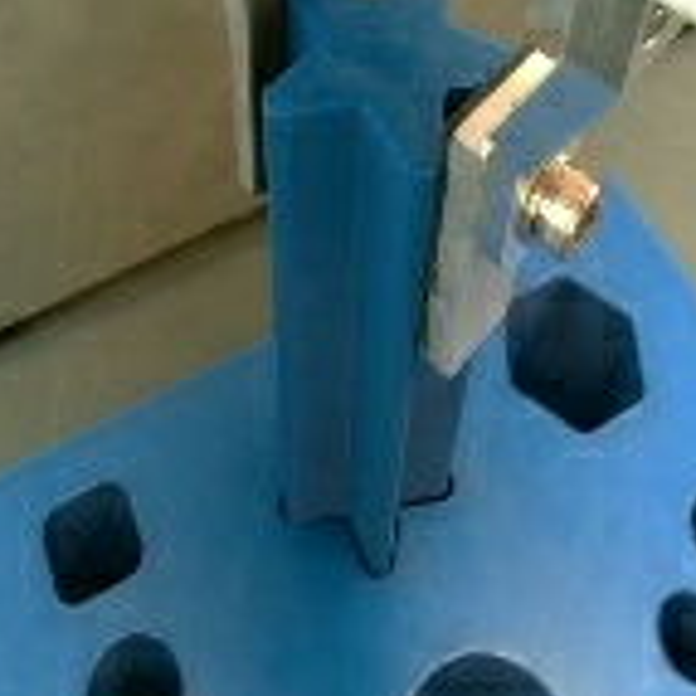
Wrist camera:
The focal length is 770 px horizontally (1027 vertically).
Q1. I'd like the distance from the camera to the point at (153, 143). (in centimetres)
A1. Approximately 29.0 cm.

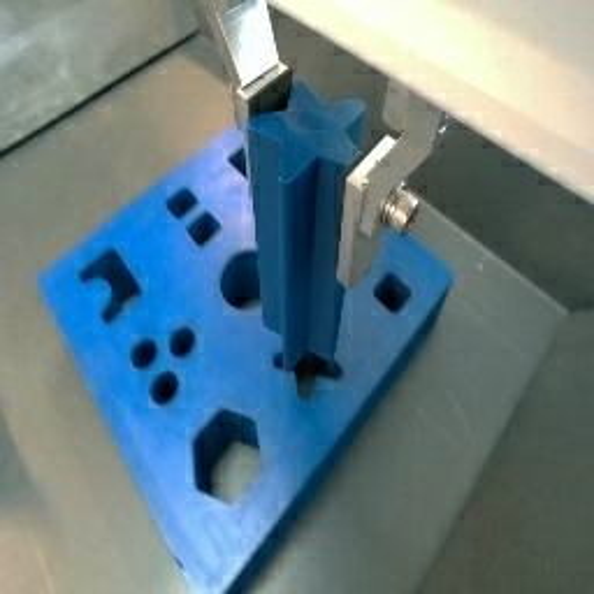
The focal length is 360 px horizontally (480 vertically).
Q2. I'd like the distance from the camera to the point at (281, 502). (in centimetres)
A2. Approximately 20.4 cm.

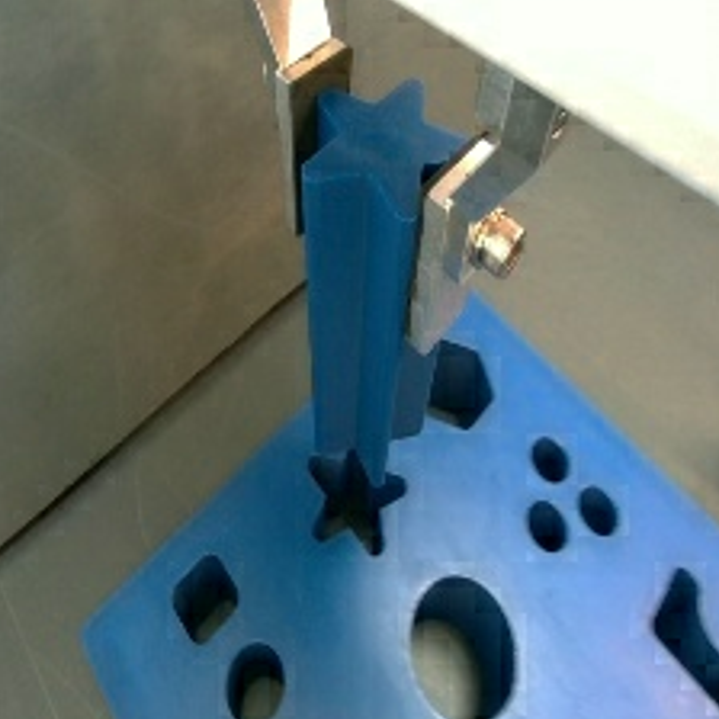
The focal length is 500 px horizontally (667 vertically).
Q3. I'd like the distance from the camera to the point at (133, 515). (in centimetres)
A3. Approximately 26.8 cm.

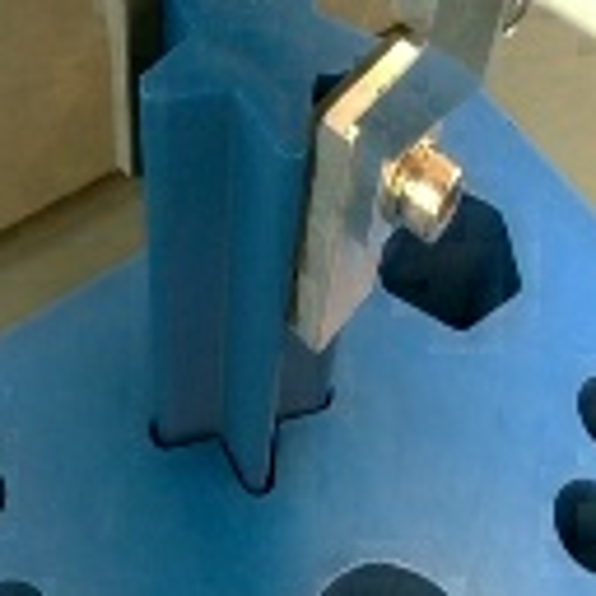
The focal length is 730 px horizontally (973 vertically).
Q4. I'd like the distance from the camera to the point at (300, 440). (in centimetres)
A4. Approximately 18.0 cm.

